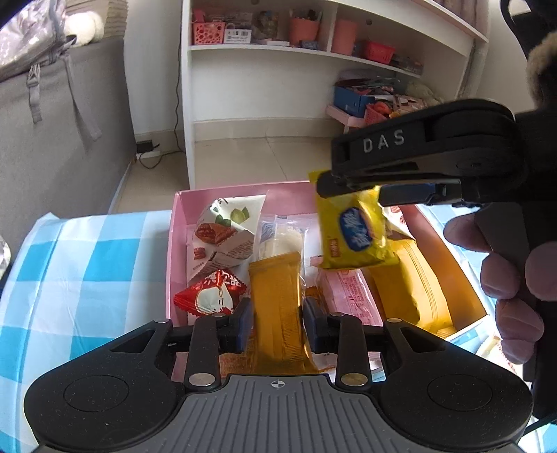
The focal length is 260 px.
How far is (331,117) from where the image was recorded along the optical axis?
1156 millimetres

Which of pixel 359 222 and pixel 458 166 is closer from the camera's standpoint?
pixel 458 166

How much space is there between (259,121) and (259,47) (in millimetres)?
401

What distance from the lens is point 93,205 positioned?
1.710ft

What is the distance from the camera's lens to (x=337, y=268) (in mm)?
202

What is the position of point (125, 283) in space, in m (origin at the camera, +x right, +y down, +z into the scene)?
(-0.140, 0.038, 0.205)

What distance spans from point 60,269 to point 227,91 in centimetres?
98.6

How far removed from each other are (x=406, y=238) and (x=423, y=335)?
0.171 metres

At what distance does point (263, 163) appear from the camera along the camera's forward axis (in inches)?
38.52

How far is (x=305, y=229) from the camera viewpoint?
0.276 m

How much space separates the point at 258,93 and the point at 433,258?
40.10 inches

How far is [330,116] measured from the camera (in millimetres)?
1151

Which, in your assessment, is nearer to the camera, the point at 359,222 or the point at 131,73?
the point at 359,222

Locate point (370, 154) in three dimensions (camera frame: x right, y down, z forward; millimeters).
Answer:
(37, -35, 95)

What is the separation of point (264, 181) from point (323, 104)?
545 mm

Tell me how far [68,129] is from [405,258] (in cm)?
61.6

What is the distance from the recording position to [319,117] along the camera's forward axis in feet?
3.744

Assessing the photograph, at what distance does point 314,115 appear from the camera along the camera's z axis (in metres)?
1.133

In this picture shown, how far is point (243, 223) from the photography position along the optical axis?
0.734 feet

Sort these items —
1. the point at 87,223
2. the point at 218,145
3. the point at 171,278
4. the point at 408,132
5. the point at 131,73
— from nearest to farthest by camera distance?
the point at 408,132, the point at 171,278, the point at 87,223, the point at 131,73, the point at 218,145

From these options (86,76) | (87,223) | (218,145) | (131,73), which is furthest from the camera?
(218,145)

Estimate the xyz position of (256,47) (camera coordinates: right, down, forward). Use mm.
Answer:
(-74, -643, 688)

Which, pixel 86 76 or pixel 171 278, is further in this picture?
pixel 86 76
